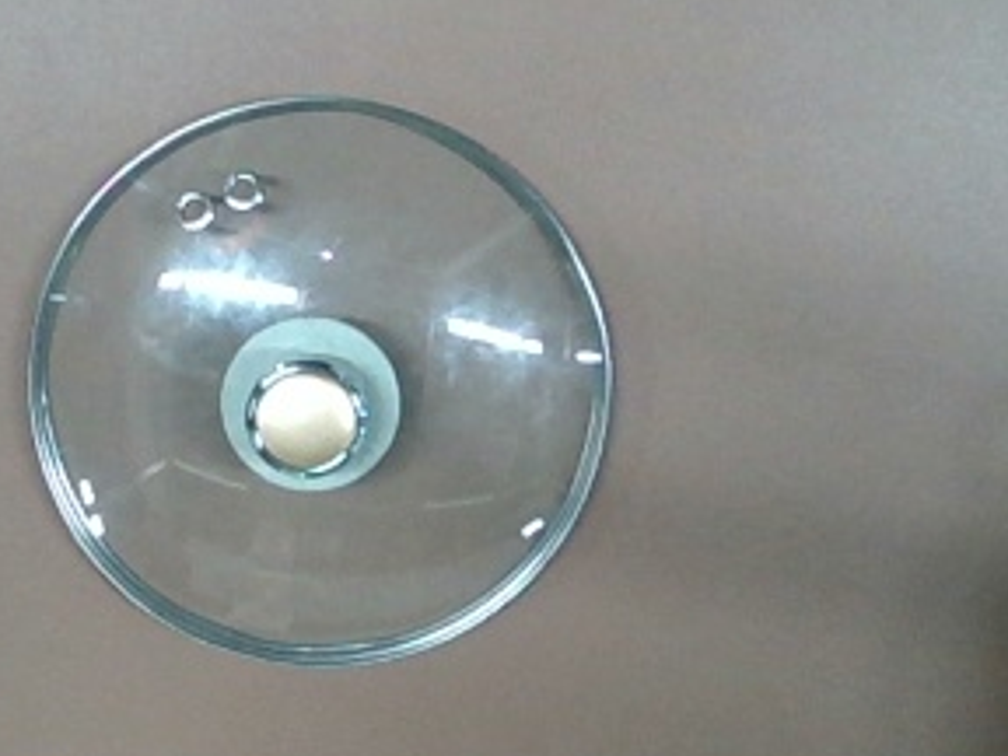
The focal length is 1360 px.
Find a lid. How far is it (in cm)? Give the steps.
Location: (320, 358)
Opposite edges: (33, 381), (610, 381)
Apparent size = 610 - 33 = 577 px
Physical size ≈ 24.1 cm
Depth = focal length · physical size / apparent size = 1360 · 24.1 / 577 = 56.8 cm
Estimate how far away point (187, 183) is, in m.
0.555
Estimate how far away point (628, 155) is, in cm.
54.5
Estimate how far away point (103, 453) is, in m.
0.579
